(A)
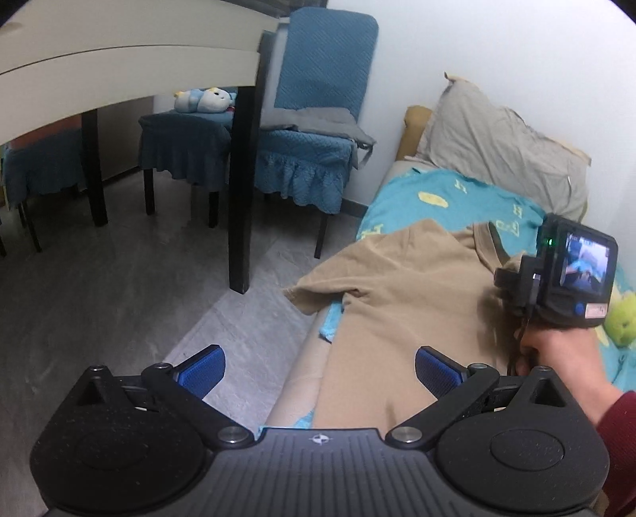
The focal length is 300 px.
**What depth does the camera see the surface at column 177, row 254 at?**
943 millimeters

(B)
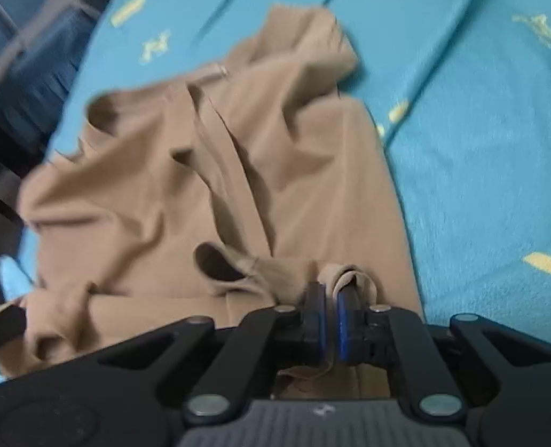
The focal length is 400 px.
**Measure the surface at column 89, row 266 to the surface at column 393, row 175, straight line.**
193 millimeters

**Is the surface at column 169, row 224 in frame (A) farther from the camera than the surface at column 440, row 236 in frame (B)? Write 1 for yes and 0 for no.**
1

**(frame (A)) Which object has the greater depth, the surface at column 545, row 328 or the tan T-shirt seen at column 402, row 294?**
the tan T-shirt seen at column 402, row 294

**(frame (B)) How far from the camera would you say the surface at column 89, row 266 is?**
235 millimeters

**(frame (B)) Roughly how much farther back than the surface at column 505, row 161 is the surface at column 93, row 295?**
30 millimeters

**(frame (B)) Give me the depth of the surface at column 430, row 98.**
222 millimeters

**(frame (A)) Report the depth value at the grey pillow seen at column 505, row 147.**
765 millimeters

